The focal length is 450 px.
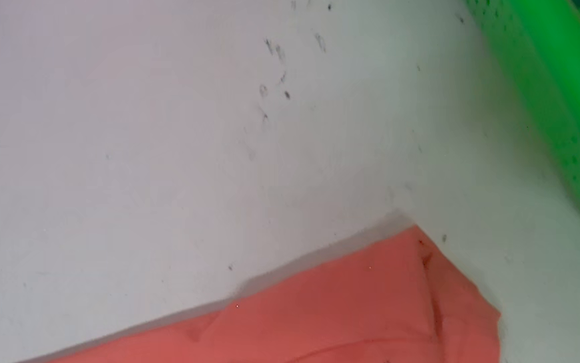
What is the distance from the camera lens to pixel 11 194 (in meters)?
0.28

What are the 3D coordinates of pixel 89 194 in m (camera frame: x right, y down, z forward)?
(-0.122, 0.009, 0.271)

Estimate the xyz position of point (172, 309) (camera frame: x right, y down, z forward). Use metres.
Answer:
(-0.064, 0.065, 0.232)

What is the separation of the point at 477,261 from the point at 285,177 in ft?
0.34

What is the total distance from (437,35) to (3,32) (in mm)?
299

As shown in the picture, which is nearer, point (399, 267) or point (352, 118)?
point (399, 267)

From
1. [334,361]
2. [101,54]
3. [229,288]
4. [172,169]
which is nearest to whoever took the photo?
[334,361]

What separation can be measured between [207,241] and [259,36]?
0.390ft

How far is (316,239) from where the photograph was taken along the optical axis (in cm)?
22.8

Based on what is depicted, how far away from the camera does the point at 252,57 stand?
27.8 cm

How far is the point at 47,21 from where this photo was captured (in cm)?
33.2

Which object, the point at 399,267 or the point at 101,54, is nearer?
the point at 399,267

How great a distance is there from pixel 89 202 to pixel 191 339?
0.355 feet

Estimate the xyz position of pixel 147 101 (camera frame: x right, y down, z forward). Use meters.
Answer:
(-0.088, -0.043, 0.285)

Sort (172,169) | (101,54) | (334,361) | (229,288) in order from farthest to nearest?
(101,54)
(172,169)
(229,288)
(334,361)

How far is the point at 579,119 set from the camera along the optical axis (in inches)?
4.93

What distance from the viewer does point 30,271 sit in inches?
10.28

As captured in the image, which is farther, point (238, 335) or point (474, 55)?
point (474, 55)

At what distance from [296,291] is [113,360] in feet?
0.35

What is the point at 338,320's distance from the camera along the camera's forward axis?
7.72 inches

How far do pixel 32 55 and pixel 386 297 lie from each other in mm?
287

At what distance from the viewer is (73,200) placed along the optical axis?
0.27m

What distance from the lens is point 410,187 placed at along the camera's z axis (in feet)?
0.74
